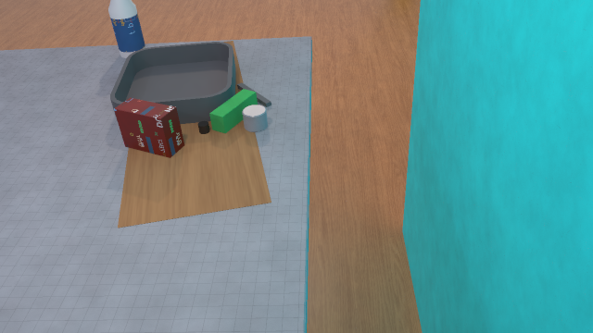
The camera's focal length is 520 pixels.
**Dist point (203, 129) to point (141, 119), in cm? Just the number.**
11.2

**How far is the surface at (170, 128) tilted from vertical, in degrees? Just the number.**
0

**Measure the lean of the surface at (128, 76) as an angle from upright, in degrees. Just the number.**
2

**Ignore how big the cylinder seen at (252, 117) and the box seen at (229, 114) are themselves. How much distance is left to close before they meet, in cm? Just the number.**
1.3

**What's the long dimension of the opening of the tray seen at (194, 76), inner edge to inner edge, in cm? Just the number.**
24.0

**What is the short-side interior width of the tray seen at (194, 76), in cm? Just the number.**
20.3

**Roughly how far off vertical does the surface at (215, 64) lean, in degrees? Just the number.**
87

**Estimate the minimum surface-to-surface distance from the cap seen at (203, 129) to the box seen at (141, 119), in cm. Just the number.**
4.2

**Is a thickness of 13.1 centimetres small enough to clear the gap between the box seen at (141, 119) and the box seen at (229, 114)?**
no

